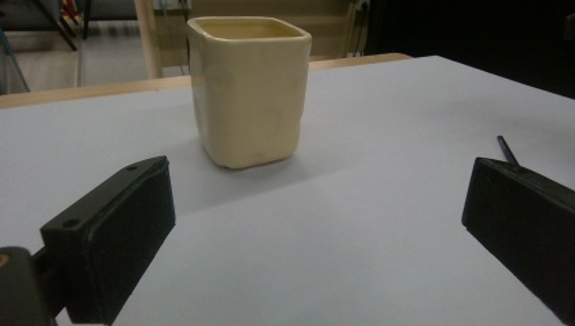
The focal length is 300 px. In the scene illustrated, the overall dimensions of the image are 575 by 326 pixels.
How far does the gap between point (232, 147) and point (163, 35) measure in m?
1.446

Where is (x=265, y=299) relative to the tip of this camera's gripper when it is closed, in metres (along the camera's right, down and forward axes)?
(-0.023, 0.077, 0.058)

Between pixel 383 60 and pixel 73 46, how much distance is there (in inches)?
126.21

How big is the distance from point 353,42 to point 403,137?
1777 mm

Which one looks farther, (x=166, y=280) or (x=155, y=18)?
(x=155, y=18)

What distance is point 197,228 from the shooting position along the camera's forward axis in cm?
20.8

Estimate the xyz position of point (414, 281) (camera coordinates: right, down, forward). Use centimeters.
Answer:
(8.1, 7.6, 18.7)

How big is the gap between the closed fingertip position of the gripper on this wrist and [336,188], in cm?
15.0

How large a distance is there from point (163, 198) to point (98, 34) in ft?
13.193

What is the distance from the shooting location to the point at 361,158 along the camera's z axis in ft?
0.976

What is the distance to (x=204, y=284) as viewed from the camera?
0.571 feet

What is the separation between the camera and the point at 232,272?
18.3 cm

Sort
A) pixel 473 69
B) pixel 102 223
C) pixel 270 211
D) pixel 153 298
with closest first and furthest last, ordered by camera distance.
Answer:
1. pixel 102 223
2. pixel 153 298
3. pixel 270 211
4. pixel 473 69

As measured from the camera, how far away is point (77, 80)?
85.54 inches

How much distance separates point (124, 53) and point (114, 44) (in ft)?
1.288

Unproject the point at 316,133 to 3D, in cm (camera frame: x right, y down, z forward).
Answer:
(3.3, -3.3, 33.2)

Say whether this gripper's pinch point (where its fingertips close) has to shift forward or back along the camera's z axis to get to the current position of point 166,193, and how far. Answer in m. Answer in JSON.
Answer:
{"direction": "back", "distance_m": 0.023}

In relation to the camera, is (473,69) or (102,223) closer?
(102,223)

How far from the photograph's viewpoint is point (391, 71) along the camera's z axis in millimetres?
542

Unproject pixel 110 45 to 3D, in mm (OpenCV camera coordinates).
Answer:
(-1767, -1173, 2915)

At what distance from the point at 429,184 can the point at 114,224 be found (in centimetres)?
26.7

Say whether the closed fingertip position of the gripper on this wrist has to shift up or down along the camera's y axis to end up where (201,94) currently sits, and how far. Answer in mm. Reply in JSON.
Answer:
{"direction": "up", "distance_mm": 57}

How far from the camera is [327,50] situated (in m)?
1.914

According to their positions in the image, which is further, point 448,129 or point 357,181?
point 448,129

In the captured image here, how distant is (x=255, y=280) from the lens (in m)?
0.180

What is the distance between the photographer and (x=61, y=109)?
13.23 inches

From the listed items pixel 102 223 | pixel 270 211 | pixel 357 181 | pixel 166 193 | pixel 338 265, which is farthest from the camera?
pixel 357 181
